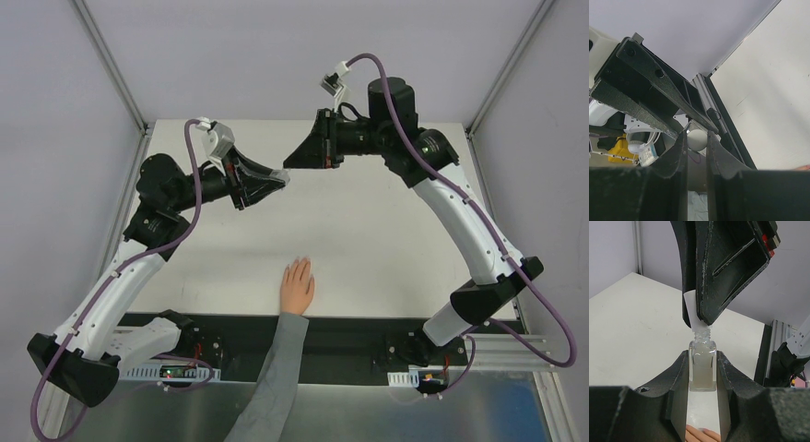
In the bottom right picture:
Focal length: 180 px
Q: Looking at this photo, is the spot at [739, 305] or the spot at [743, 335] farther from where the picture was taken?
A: the spot at [739, 305]
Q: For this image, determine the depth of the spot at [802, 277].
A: 689 mm
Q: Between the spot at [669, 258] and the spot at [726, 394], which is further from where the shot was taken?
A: the spot at [669, 258]
